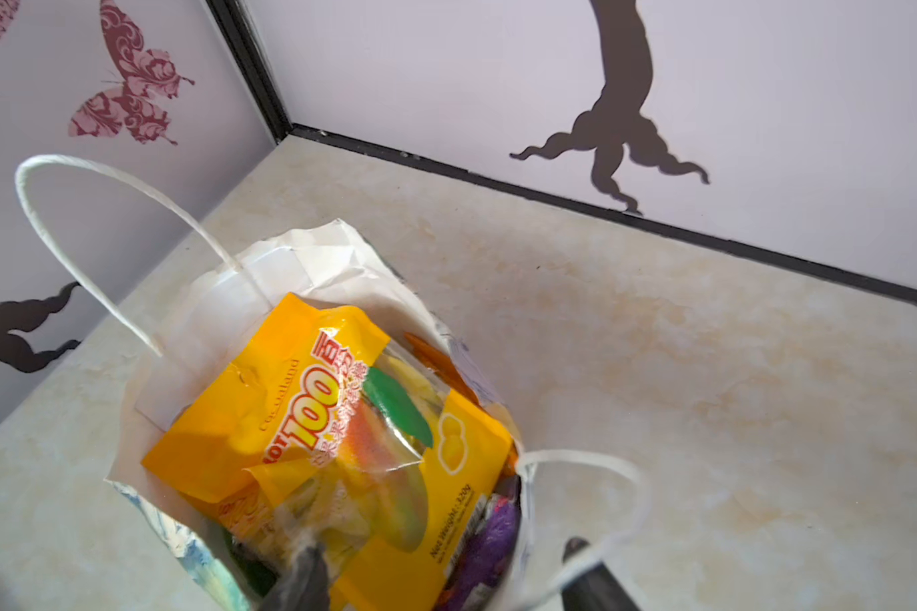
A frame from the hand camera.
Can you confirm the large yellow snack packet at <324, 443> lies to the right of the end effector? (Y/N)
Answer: N.
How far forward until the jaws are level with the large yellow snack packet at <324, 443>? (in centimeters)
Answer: 9.0
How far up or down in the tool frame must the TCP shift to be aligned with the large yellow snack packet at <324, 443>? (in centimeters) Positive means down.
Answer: 5.0
